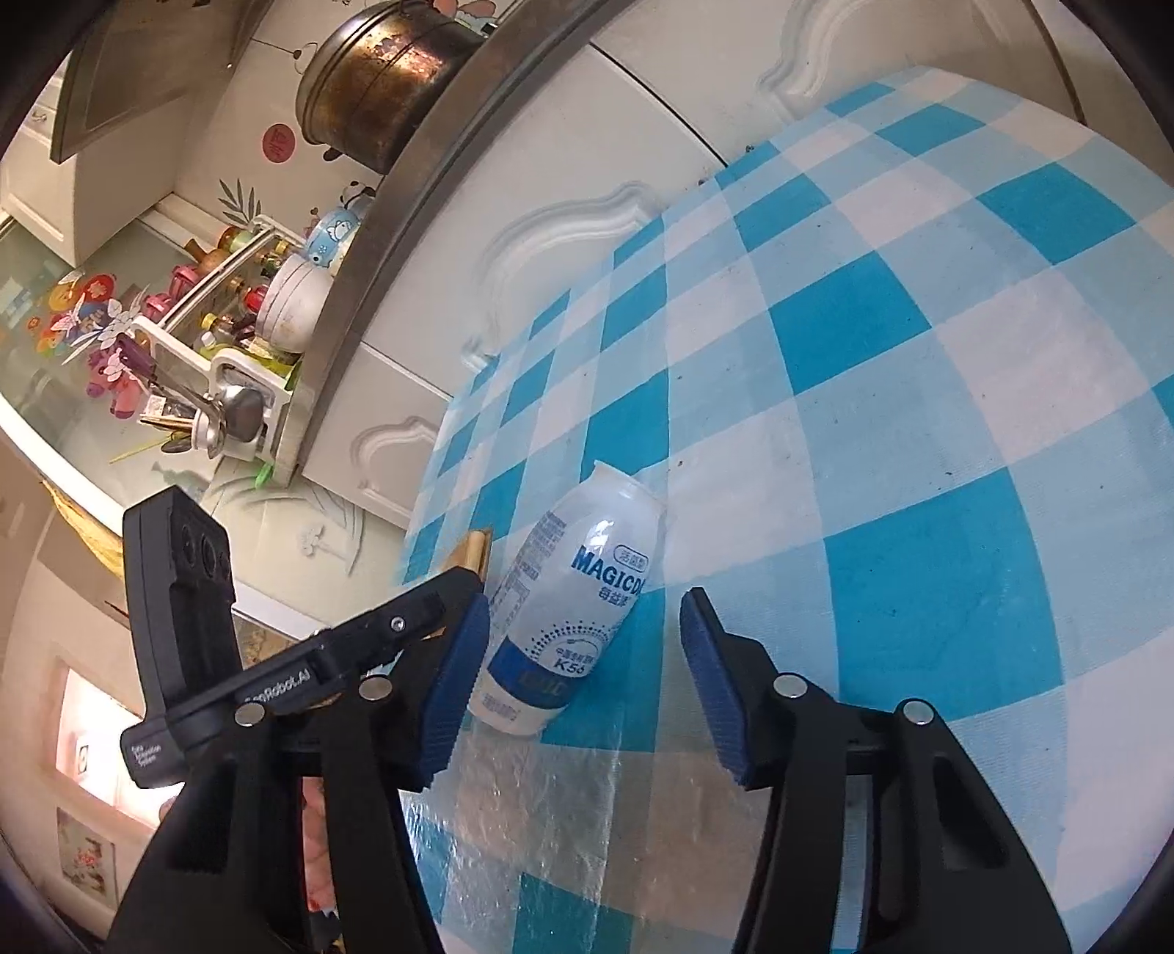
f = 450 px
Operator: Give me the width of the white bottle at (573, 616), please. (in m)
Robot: 0.041
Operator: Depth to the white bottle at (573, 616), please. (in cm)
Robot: 13.7
